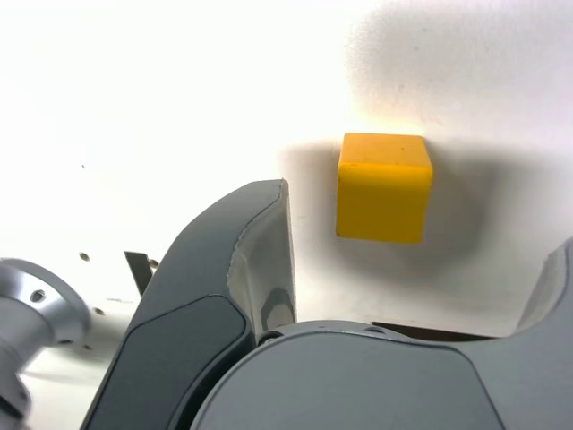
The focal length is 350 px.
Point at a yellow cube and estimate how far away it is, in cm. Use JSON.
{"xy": [384, 186], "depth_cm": 15.3}
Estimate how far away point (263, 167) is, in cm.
20.7
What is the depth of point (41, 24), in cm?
18.9
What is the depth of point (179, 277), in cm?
8.0
